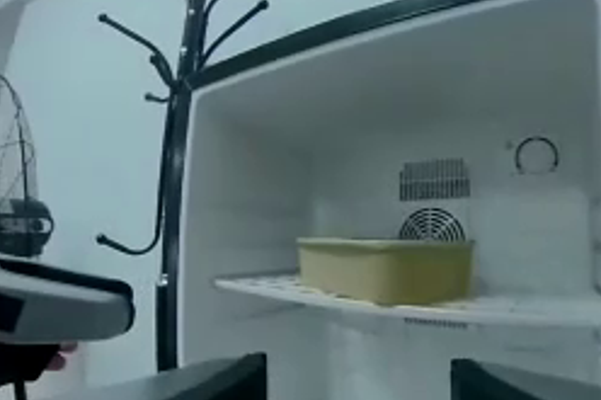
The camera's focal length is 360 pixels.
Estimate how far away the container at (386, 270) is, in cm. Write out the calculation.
Physical size ≈ 4.6 cm
Edges: (384, 304), (385, 241)
Apparent size = √((385 − 384)² + (304 − 241)²) = 63 px
Distance from the camera = focal length × physical size / apparent size = 360 × 4.6 / 63 = 26.3 cm
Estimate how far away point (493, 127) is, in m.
0.381
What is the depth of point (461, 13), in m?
0.215
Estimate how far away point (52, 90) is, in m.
1.131
